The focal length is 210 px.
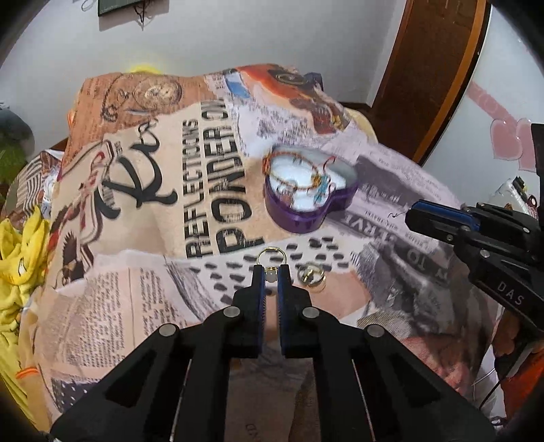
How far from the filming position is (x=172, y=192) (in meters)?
0.20

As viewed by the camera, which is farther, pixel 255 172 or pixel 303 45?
pixel 303 45

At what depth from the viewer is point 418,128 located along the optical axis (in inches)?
54.83

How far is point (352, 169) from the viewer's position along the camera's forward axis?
214 mm

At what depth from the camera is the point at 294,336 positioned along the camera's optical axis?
0.07 meters

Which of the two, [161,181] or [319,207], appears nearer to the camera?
[319,207]

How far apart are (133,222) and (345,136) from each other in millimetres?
337

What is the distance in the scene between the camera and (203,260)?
163 millimetres

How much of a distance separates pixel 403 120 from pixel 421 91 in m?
0.37

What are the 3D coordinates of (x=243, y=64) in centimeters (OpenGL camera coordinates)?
(-19.3, 103.7, -110.6)

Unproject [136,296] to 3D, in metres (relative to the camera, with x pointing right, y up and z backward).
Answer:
(-0.092, -0.052, -0.112)

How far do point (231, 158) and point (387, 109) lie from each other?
2.10 meters

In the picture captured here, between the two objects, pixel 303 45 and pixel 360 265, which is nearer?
pixel 360 265

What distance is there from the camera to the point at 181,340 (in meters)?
0.06

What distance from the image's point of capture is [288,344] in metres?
0.07

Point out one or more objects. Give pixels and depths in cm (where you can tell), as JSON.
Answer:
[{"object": "red beaded bracelet", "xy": [296, 173]}, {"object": "purple heart-shaped tin", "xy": [308, 218], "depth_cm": 18.1}, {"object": "gold hoop earring", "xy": [270, 253]}]

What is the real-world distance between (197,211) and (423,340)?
0.786 ft

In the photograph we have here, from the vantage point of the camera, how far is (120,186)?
0.18 metres
